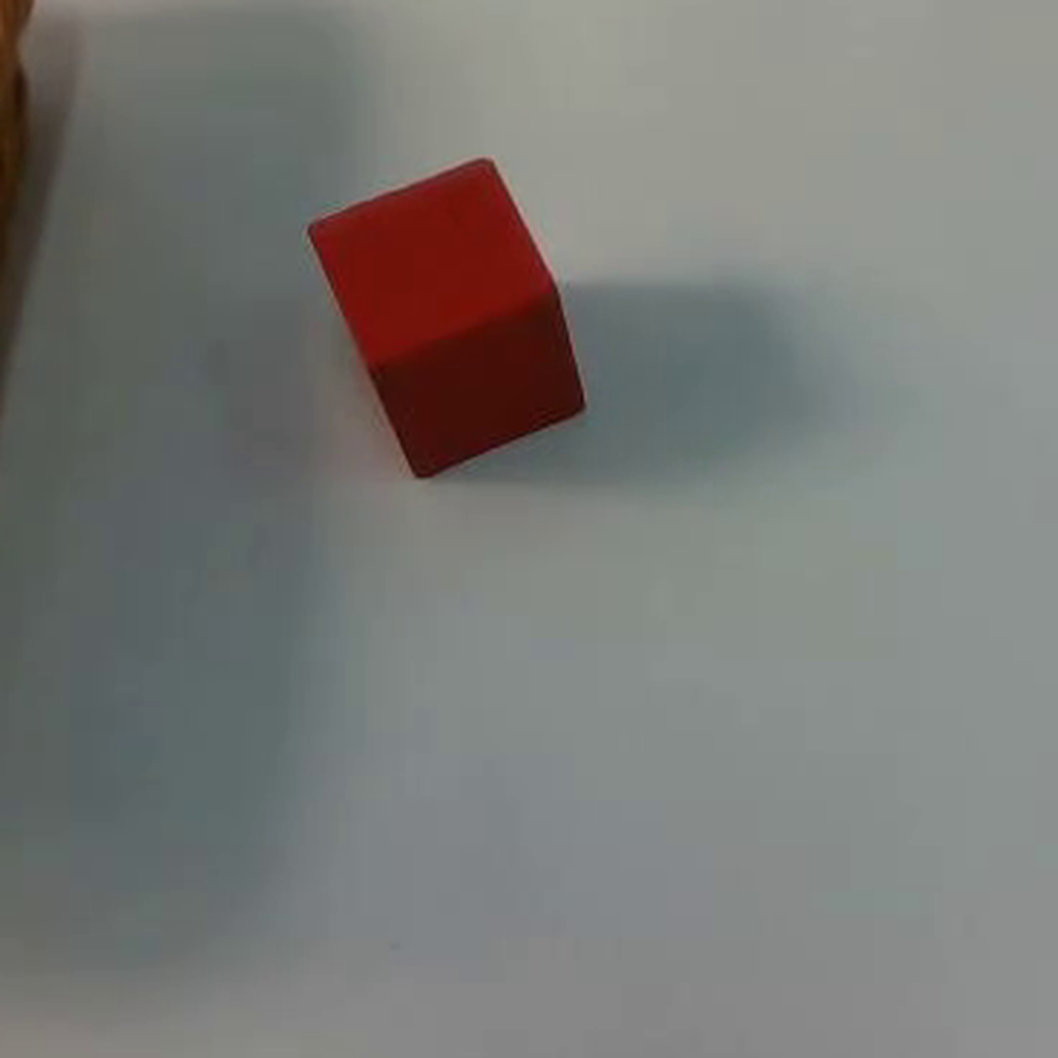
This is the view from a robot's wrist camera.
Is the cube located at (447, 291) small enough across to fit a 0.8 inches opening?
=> no
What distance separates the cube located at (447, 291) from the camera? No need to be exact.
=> 42 centimetres
